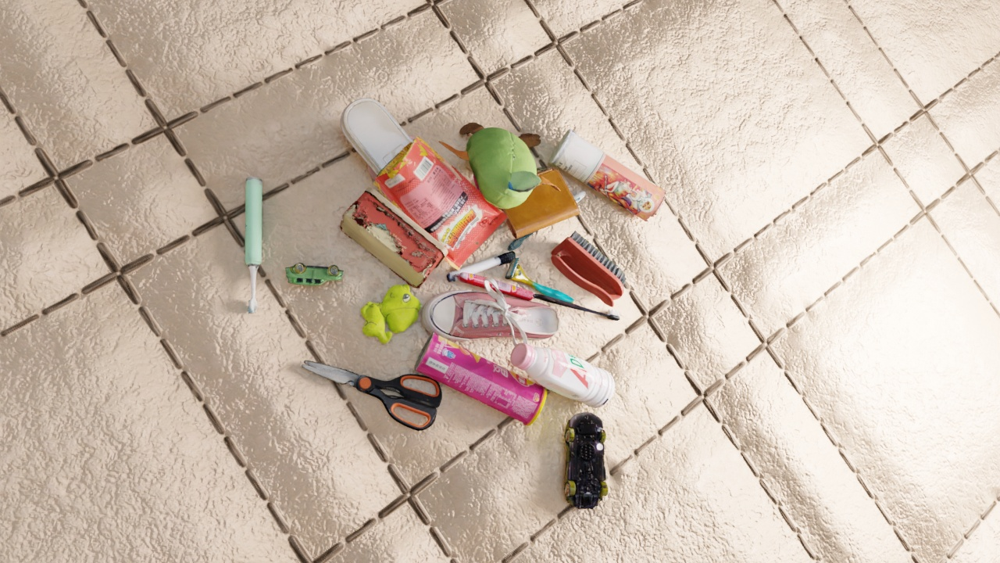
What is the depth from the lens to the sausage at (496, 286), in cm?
123.0
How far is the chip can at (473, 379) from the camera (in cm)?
116.6
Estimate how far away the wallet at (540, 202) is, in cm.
128.1
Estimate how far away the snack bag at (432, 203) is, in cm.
118.0
